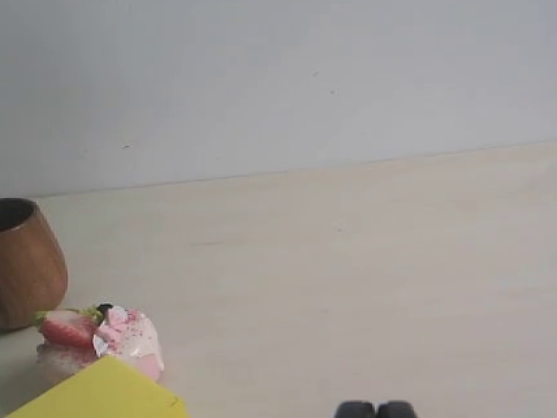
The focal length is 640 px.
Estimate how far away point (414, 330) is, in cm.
43.4
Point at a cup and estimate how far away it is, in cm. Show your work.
Position in the image: (12, 275)
Edges: (11, 198), (11, 328)
Apparent span = 328 - 198 = 130 px
True span ≈ 9.2 cm
Distance = focal length * true span / apparent span = 640 * 9.2 / 130 = 45.3 cm
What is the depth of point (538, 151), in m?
0.67
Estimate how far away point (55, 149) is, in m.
0.62
